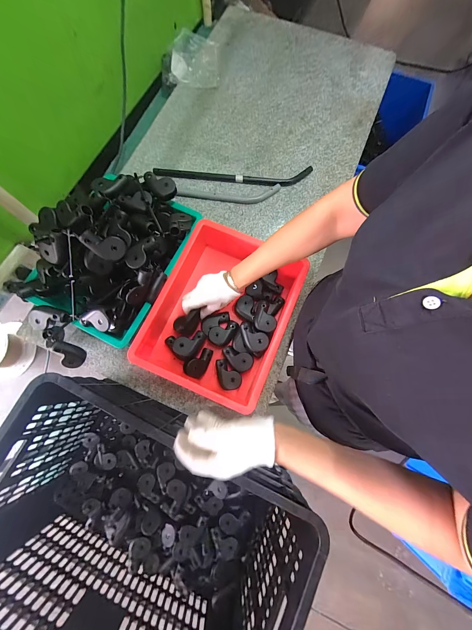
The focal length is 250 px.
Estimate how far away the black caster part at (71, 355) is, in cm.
51.1
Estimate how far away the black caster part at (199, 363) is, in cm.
54.3
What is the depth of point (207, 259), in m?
0.509
